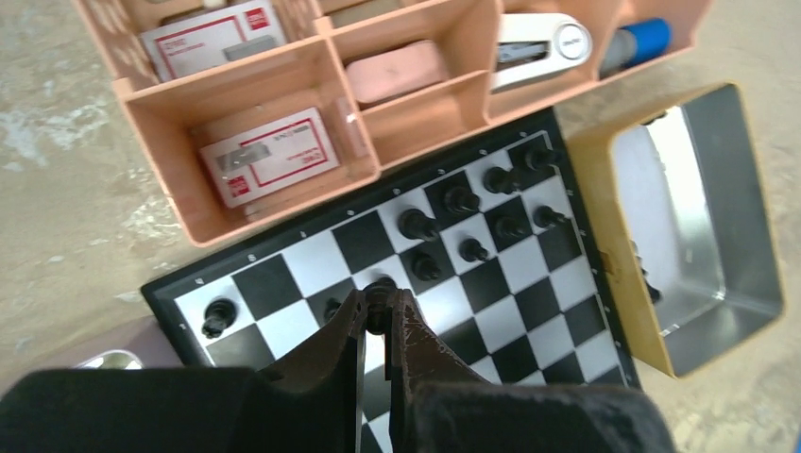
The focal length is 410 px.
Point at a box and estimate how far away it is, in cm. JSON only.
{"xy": [276, 155], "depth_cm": 23.1}
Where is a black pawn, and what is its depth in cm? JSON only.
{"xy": [221, 310], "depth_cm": 22.8}
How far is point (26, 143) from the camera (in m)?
0.215
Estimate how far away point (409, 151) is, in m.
0.256
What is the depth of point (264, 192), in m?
0.232
